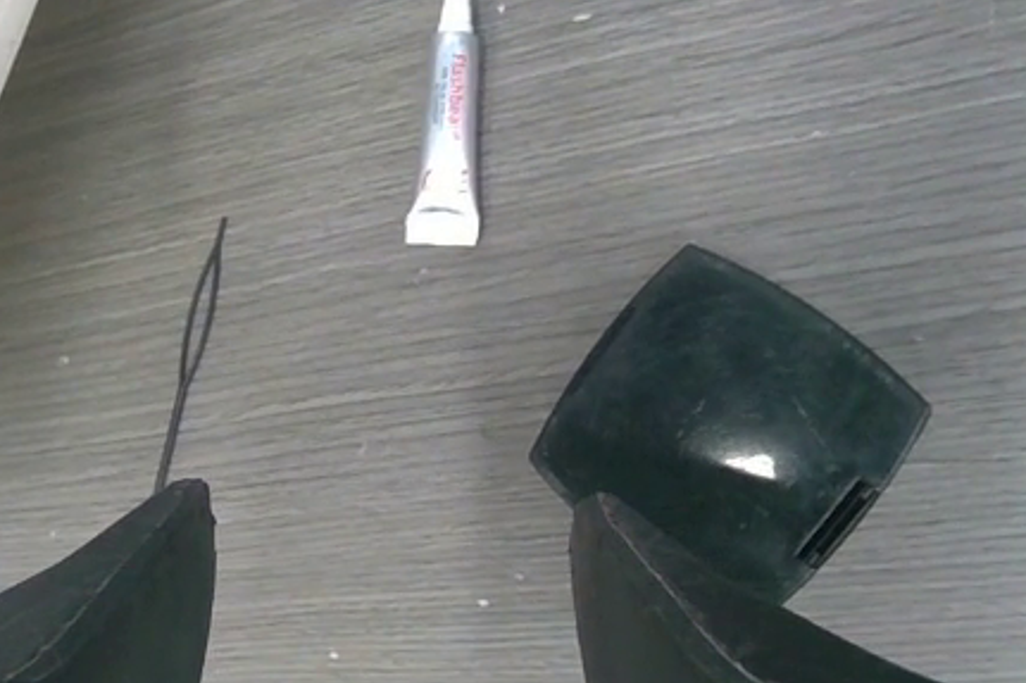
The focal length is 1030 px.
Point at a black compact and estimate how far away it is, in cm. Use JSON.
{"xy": [734, 420], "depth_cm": 22.0}
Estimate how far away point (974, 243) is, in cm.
22.3
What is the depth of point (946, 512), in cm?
22.3
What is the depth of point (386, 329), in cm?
27.3
